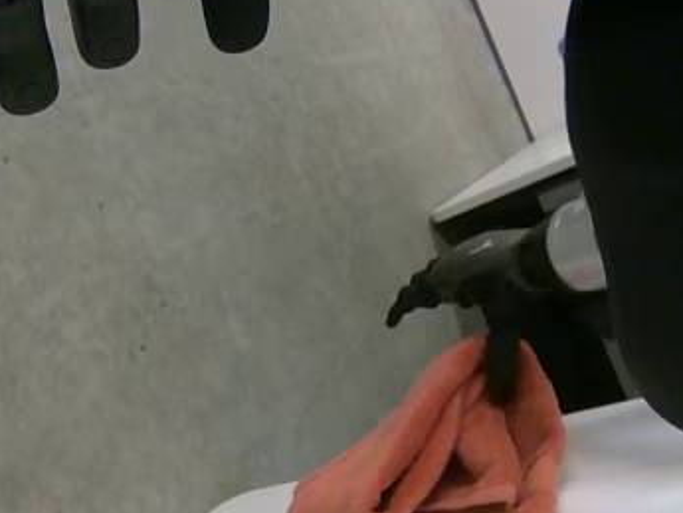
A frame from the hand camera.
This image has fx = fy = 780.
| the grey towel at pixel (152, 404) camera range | Not in the image |
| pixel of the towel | (440, 472) |
